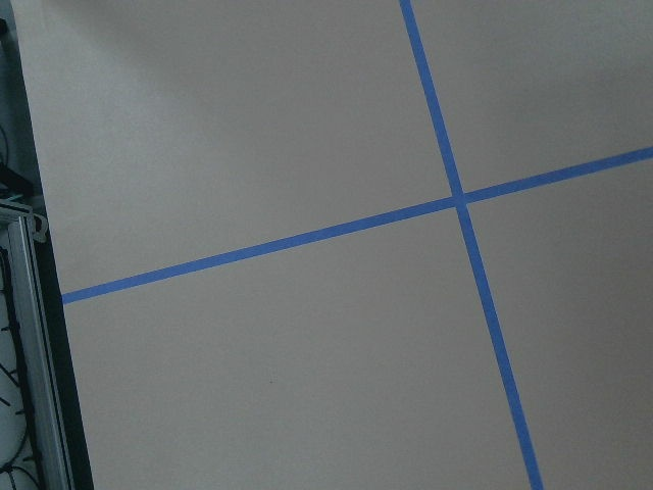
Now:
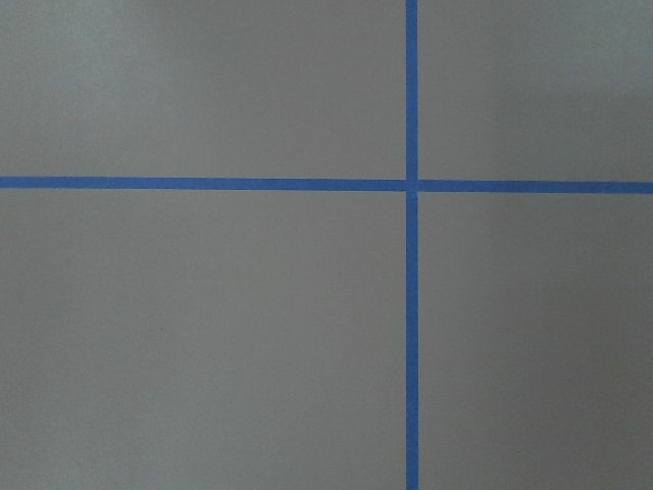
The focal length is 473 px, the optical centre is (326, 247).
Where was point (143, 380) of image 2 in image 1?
[266, 430]
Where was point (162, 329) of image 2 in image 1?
[272, 381]
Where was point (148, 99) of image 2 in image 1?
[210, 186]
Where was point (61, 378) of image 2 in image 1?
[196, 445]
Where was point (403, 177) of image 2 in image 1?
[449, 194]
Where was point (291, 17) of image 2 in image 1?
[313, 82]
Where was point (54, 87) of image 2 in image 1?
[129, 196]
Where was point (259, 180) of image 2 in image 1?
[322, 230]
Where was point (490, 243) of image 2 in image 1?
[545, 233]
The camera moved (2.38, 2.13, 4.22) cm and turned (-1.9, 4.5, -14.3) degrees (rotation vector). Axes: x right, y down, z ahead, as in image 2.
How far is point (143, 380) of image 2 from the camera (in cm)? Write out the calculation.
Match in image 1: (266, 430)
Lens distortion: small
With the camera's turn undone = (266, 430) rotated by (1.9, -4.5, 14.3) degrees = (187, 390)
Parallax in x = 187 - 143 = 44 px
Pixels from centre = 187 - 326 = -139 px
Depth = (focal length × move right - pixels from centre × move ahead) / parallax = (473 × 2.38 - (-139) × 4.22) / 44 = (1125.74 - (-586.58)) / 44 = 1712.32 / 44 = 38.9 cm
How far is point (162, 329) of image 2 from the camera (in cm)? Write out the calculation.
Match in image 1: (272, 381)
Lens distortion: small
With the camera's turn undone = (272, 381) rotated by (1.9, -4.5, 14.3) degrees = (205, 344)
Parallax in x = 205 - 162 = 43 px
Pixels from centre = 205 - 326 = -121 px
Depth = (focal length × move right - pixels from centre × move ahead) / parallax = (473 × 2.38 - (-121) × 4.22) / 43 = (1125.74 - (-510.62)) / 43 = 1636.36 / 43 = 38.1 cm
